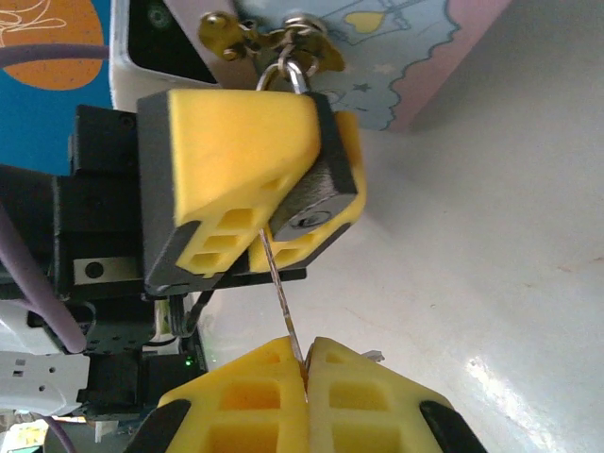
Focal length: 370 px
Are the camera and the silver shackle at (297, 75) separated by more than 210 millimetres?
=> no
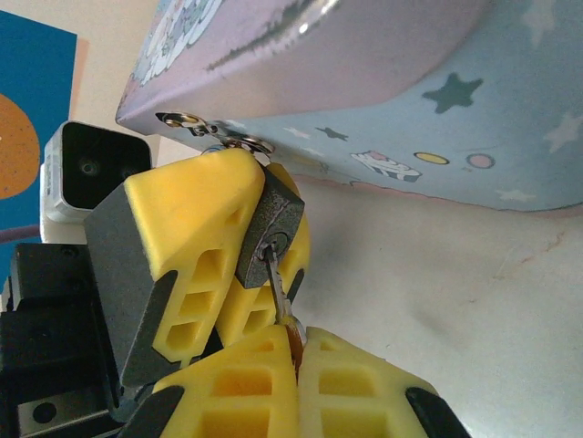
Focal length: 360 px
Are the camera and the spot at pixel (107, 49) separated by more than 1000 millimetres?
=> no
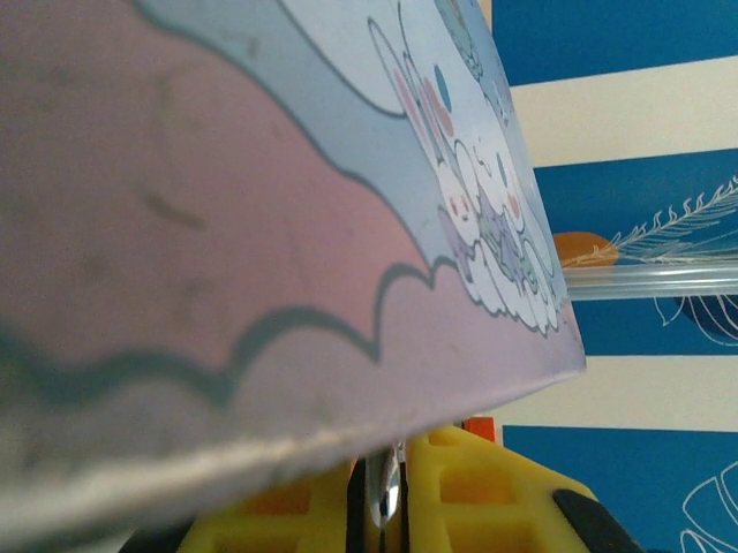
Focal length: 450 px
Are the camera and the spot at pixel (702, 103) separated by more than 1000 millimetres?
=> no
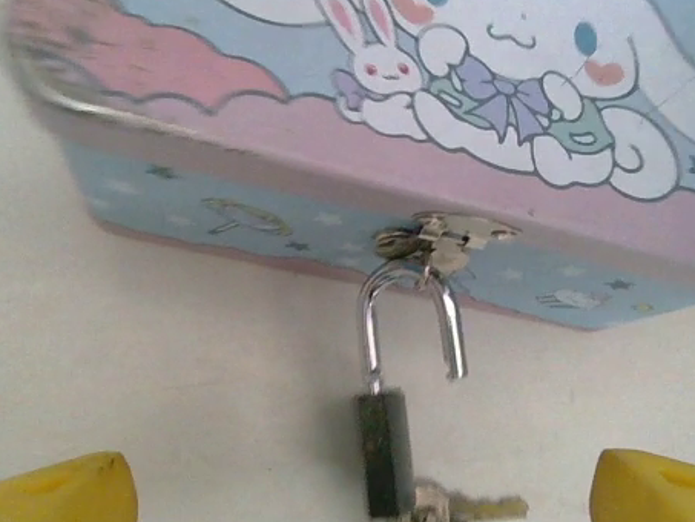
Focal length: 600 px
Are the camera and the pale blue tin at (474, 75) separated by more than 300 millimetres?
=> no
